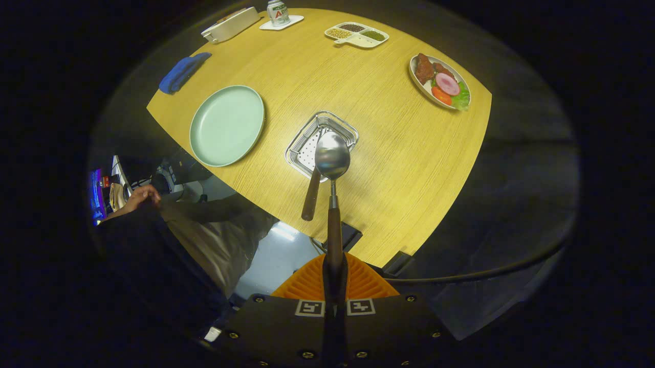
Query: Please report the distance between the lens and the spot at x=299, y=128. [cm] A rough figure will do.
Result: Roughly 32 centimetres.
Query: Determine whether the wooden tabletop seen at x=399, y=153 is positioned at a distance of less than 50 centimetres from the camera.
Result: Yes.
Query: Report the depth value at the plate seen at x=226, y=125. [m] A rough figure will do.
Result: Roughly 0.31 metres.
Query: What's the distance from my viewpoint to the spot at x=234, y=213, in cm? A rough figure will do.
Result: Roughly 55 centimetres.
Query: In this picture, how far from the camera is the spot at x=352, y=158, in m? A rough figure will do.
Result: Roughly 0.33 metres.
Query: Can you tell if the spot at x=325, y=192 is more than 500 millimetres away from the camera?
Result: No.
